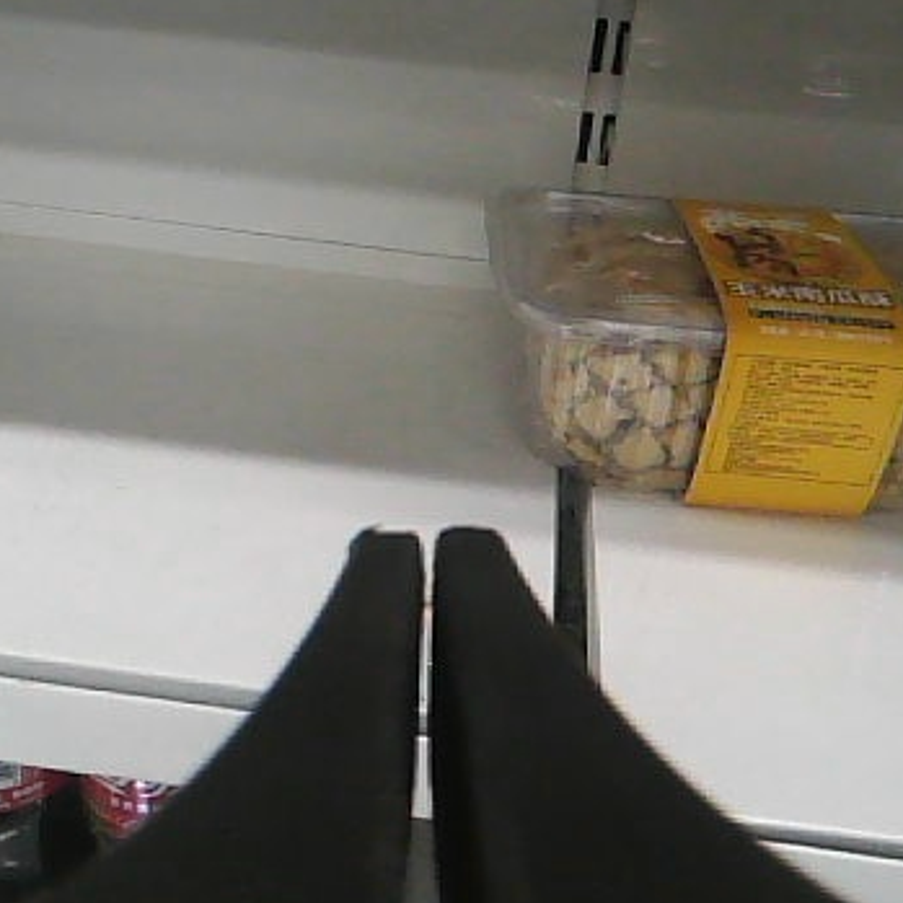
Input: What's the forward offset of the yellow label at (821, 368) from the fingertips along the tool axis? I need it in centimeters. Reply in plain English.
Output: Along where the gripper points, the separation between its tips and the yellow label at (821, 368) is 33.7 cm.
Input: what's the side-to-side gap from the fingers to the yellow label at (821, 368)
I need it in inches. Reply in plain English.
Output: Lining my fingers up with the yellow label at (821, 368) takes a sideways move of 6.0 in to the right.
